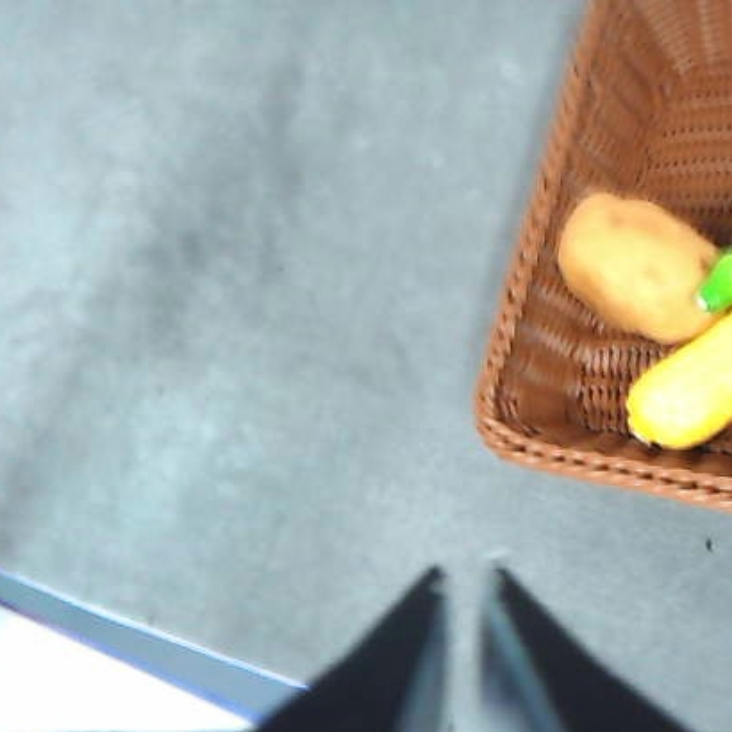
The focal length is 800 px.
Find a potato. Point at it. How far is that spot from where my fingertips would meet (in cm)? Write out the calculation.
Where the fingertips would meet: pixel (475, 581), depth ≈ 13.4 cm
Potato: pixel (634, 263), depth ≈ 37.2 cm
Forward = object depth − fingertip depth = 37.2 − 13.4 = 23.8 cm
Right of the fingertips ≈ 7.3 cm
Down from the fingertips ≈ -10.1 cm
Total distance = √(forward² + right² + down²) = √(23.8² + 7.3² + (-10.1)²) = 26.9 cm
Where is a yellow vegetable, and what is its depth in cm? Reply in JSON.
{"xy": [690, 393], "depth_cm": 36.2}
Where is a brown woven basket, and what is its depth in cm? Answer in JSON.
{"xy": [686, 106], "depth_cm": 45.6}
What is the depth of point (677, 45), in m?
0.453
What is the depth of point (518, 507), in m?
0.436
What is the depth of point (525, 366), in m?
0.405
